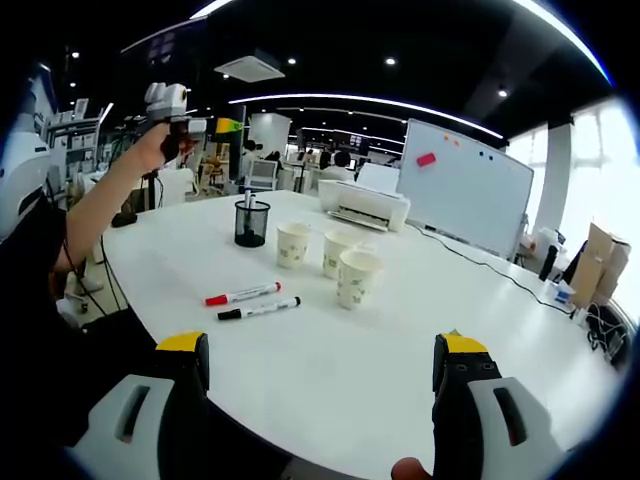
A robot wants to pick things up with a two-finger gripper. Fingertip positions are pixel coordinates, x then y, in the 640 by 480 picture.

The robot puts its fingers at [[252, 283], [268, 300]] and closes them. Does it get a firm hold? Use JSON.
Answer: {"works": true}

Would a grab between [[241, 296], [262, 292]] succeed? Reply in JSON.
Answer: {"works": false, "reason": "too_narrow"}

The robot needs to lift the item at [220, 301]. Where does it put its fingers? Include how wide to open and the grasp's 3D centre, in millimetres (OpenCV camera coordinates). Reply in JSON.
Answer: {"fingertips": [[245, 286], [262, 302]], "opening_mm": 53, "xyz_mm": [-113, 86, 331]}

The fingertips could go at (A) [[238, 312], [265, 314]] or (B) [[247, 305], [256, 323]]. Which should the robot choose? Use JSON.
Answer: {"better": "B", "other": "too_narrow"}

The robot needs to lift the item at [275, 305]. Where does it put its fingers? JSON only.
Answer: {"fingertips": [[255, 301], [267, 322]]}

